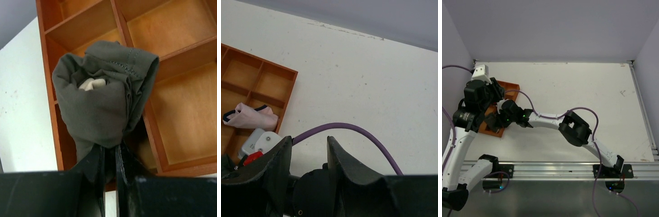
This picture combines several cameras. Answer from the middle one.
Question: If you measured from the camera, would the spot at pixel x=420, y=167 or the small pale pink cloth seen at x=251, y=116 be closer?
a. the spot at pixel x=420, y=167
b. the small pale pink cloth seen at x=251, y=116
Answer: b

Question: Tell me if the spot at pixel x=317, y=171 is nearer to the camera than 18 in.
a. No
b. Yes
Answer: b

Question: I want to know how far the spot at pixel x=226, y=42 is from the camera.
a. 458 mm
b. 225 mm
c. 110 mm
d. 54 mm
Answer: a

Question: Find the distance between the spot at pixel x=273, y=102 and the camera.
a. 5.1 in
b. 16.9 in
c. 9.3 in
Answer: b

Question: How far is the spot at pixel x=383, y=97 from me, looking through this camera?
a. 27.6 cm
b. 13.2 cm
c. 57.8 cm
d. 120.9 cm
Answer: c

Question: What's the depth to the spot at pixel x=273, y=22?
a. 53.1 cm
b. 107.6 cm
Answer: a

